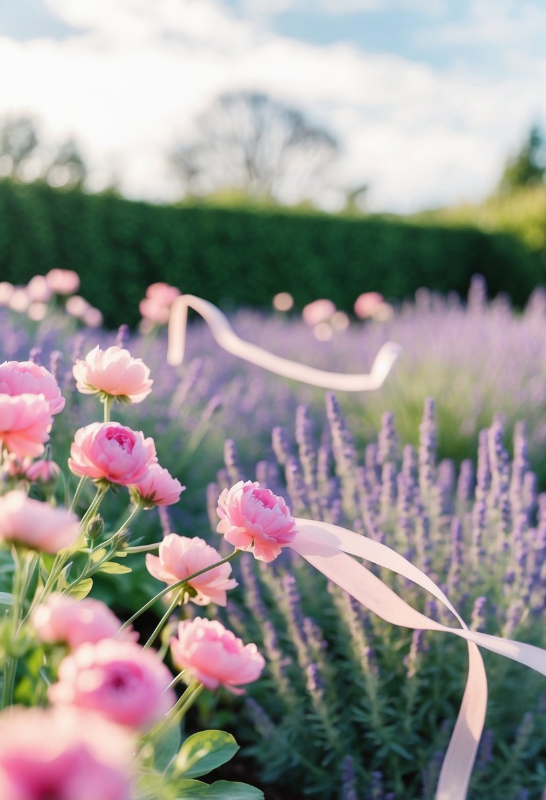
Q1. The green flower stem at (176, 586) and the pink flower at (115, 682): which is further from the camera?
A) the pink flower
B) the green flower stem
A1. B

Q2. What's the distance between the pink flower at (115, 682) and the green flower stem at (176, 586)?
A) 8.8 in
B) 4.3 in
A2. A

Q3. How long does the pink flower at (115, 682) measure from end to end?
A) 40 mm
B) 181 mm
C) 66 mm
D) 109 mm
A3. C

